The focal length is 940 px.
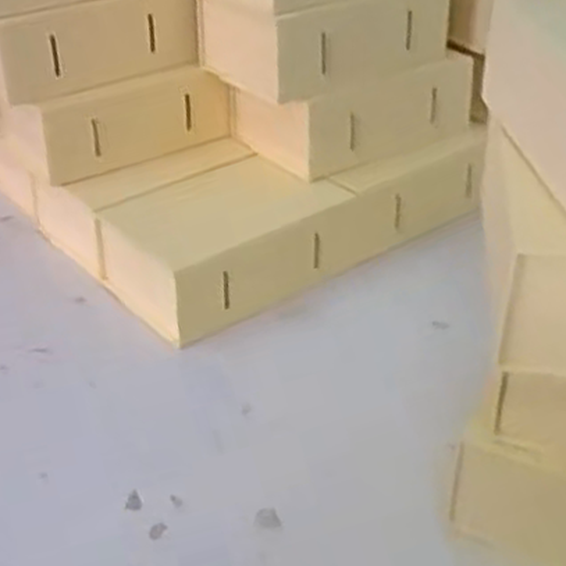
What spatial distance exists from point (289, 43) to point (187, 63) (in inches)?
4.35

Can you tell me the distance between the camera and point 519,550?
18.85 inches

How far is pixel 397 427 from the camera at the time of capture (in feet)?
1.83

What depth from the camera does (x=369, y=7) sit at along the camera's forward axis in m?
0.68

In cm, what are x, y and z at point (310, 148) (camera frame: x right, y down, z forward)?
(2.0, -9.9, 68.8)

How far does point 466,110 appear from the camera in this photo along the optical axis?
755 mm

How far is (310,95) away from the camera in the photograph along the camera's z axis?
672mm

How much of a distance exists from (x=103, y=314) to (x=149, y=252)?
8.0 centimetres

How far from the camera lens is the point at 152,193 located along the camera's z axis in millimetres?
679

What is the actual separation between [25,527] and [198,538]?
0.300 ft

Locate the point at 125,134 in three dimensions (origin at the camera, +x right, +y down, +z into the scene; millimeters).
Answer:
(-119, -113, 699)

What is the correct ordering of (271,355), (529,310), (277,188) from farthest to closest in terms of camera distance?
(277,188), (271,355), (529,310)

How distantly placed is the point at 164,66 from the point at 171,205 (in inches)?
4.74

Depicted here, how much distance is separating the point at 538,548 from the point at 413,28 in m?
0.39

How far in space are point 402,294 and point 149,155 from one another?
0.22m

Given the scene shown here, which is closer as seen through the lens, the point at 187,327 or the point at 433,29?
the point at 187,327

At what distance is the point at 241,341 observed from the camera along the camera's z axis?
2.078ft

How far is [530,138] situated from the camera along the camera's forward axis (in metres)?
0.52

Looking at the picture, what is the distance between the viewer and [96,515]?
0.50 m

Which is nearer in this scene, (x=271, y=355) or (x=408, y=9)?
(x=271, y=355)

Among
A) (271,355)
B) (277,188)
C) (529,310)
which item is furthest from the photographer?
(277,188)

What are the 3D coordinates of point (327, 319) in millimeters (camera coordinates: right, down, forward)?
(30, 24, 654)
